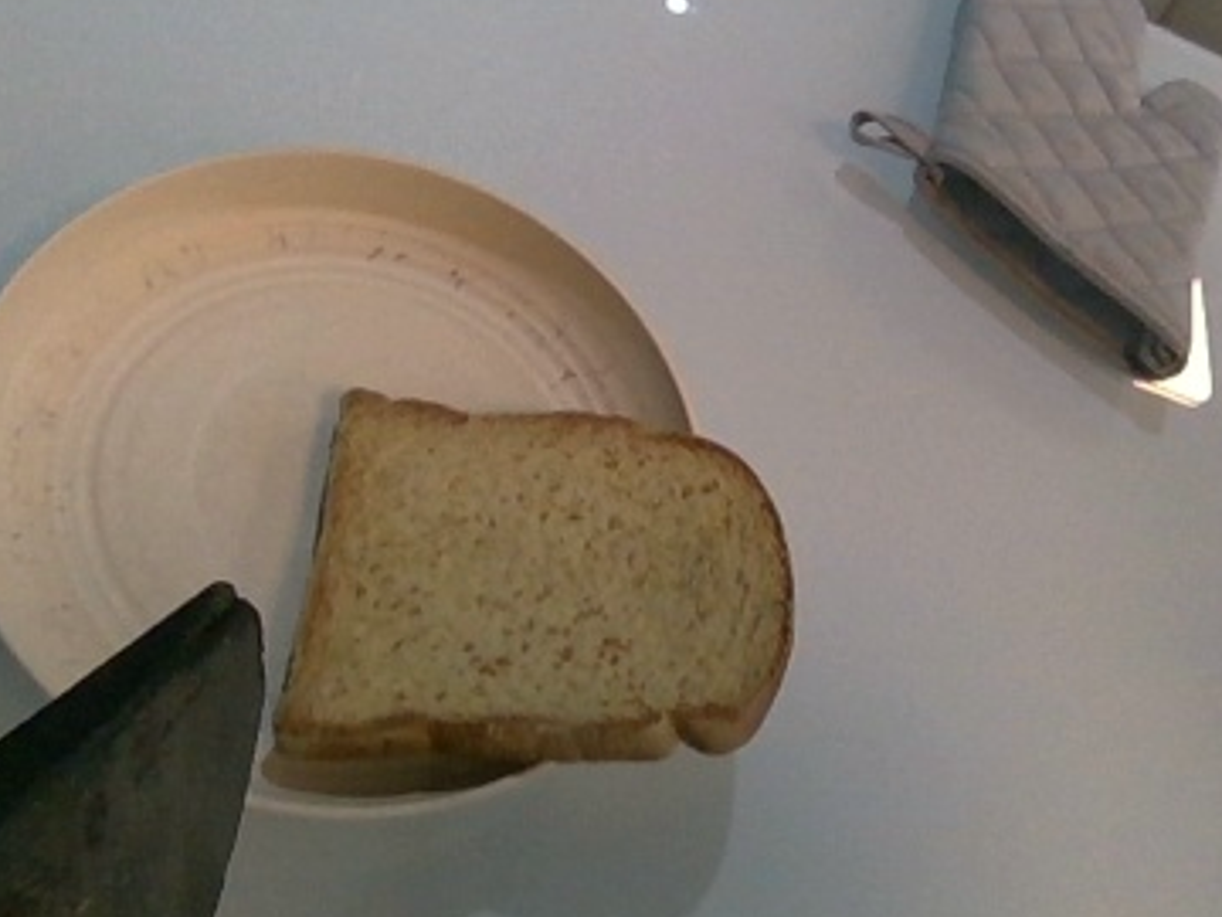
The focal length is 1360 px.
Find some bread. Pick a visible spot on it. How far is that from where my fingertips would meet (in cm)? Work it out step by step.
Where the fingertips would meet: at (801, 643), depth ≈ 10.2 cm
Bread: at (538, 585), depth ≈ 37.7 cm
Forward = object depth - fingertip depth = 37.7 - 10.2 = 27.5 cm
Right of the fingertips ≈ -4.9 cm
Down from the fingertips ≈ 4.2 cm
Distance = sqrt(forward^2 + right^2 + down^2) = sqrt(27.5^2 + (-4.9)^2 + 4.2^2) = 28.2 cm
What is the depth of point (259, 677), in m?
0.102
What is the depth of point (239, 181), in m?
0.437
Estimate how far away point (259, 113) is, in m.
0.495
